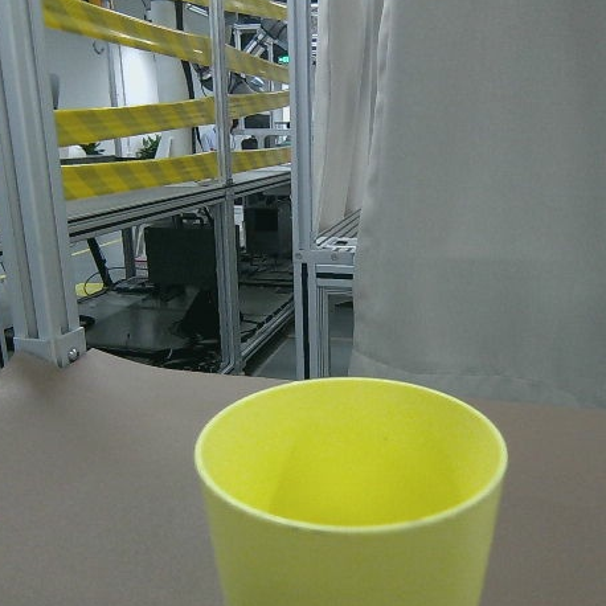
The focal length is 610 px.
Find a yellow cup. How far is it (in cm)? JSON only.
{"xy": [351, 490], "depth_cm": 19.6}
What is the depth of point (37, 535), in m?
0.272
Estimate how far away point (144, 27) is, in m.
1.692
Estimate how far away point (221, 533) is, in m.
0.139
